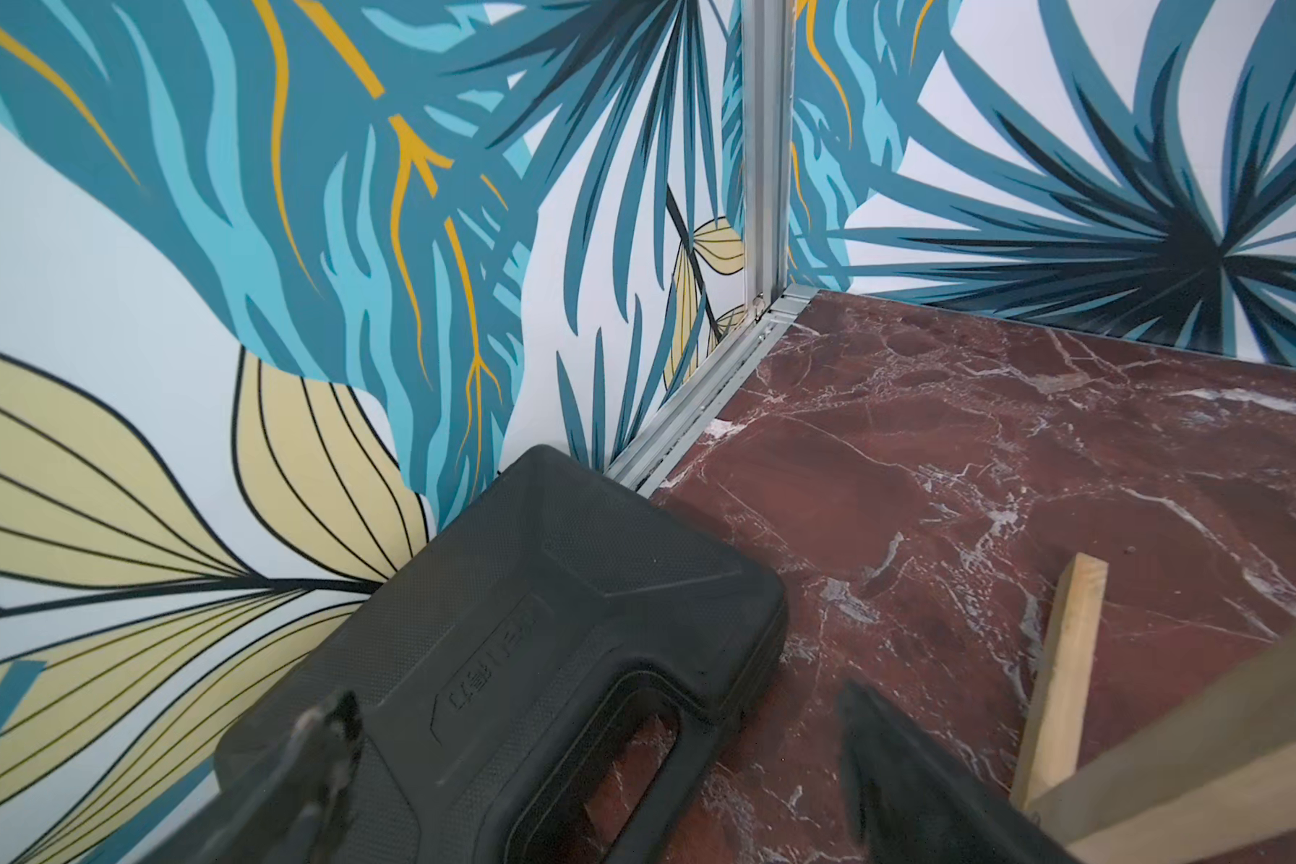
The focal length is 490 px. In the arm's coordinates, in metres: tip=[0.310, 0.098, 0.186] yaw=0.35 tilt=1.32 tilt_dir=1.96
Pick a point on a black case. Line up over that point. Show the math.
Black case: pixel (546, 600)
Spot straight below the gripper: below the picture
Gap right in the picture ≈ -0.046 m
Gap up in the picture ≈ 0.093 m
Picture right, in the arm's axes = (cos(yaw), sin(yaw)) = (cos(0.35), sin(0.35)) = (0.939, 0.343)
Picture up, in the arm's axes = (-sin(yaw), cos(yaw)) = (-0.343, 0.939)
Move = gap right × picture right + gap up × picture up = -0.046 × (0.939, 0.343) + 0.093 × (-0.343, 0.939) = (-0.075, 0.072) m
Target = tip + move = (0.310, 0.098) + (-0.075, 0.072) = (0.235, 0.170) m
Length of the move = √((-0.075)² + 0.072²) = 0.104 m
Lined up already (within 0.02 m)? 0.104 ≥ 0.02, so no
